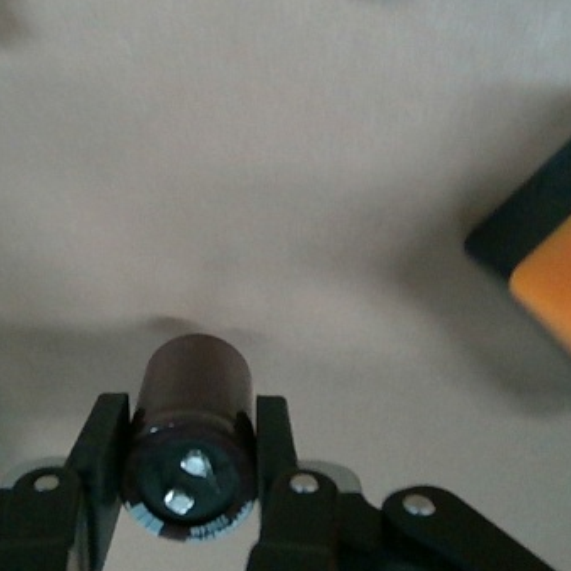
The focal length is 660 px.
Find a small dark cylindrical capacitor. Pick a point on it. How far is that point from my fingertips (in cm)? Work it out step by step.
Where the fingertips would meet: pixel (190, 457), depth ≈ 16.4 cm
Small dark cylindrical capacitor: pixel (190, 431), depth ≈ 13.6 cm
Ahead = object depth - fingertip depth = 13.6 - 16.4 = -2.8 cm
Right of the fingertips ≈ 0.2 cm
Down from the fingertips ≈ -1.6 cm
Total distance = √(ahead² + right² + down²) = √((-2.8)² + 0.2² + (-1.6)²) = 3.2 cm
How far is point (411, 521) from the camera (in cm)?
10.6
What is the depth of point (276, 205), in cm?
18.8
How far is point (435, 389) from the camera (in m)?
0.204
